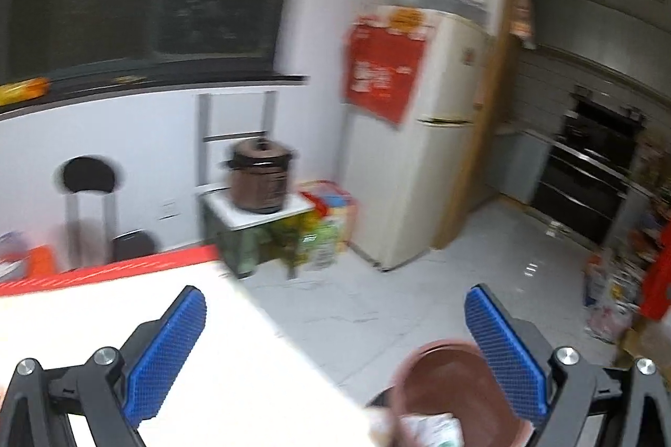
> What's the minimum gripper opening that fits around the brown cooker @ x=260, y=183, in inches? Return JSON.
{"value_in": 9.7}
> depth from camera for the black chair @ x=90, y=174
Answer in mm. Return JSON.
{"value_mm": 778}
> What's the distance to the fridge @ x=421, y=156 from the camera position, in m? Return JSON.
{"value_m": 1.447}
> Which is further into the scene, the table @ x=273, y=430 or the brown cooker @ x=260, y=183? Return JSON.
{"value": "brown cooker"}
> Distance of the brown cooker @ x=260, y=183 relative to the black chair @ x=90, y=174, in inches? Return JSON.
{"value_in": 25.0}
